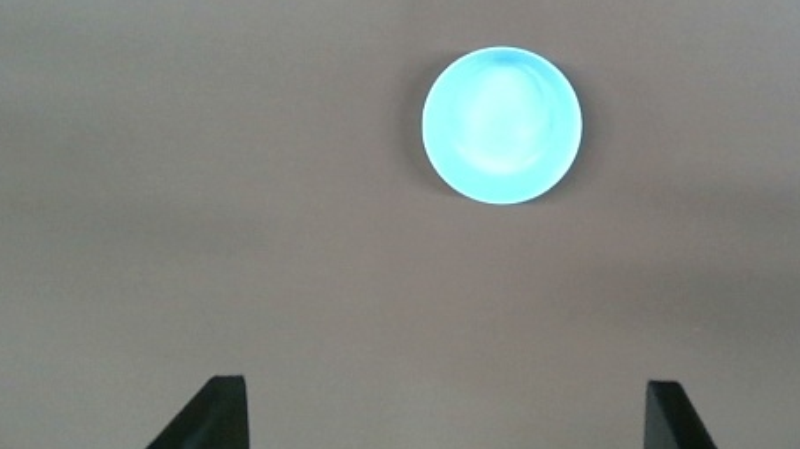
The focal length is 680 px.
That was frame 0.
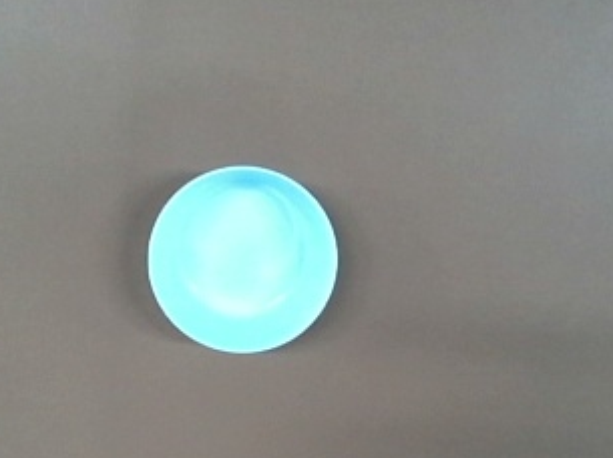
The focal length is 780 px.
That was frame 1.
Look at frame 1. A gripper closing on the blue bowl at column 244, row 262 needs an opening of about 12 cm.
